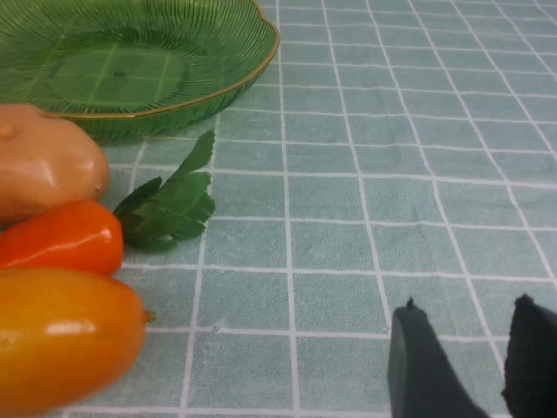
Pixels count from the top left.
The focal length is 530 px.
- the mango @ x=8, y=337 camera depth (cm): 19
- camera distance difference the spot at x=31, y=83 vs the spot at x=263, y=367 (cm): 16
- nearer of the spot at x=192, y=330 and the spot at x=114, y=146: spot at x=192, y=330
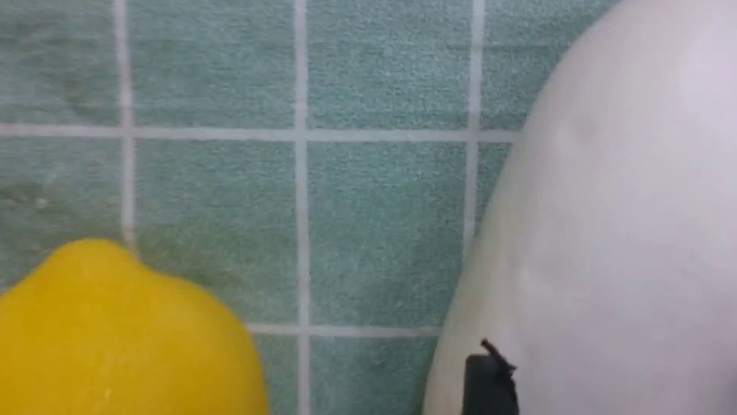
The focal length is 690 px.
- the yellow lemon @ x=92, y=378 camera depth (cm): 13
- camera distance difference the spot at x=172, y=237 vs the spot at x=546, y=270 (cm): 4
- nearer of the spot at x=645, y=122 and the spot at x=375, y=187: spot at x=645, y=122
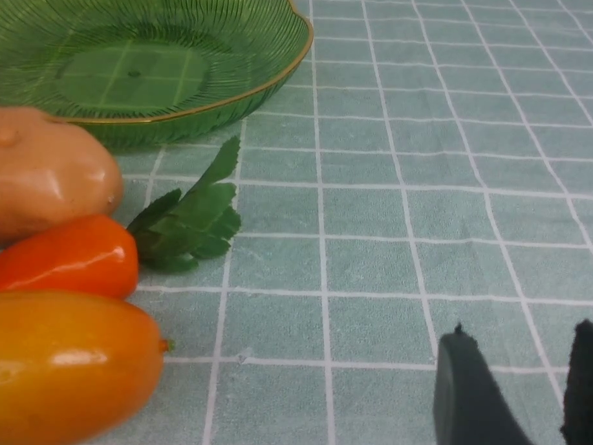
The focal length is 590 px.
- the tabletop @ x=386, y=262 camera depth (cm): 30
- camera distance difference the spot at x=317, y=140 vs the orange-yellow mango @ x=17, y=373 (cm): 19
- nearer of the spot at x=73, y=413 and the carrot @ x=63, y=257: spot at x=73, y=413
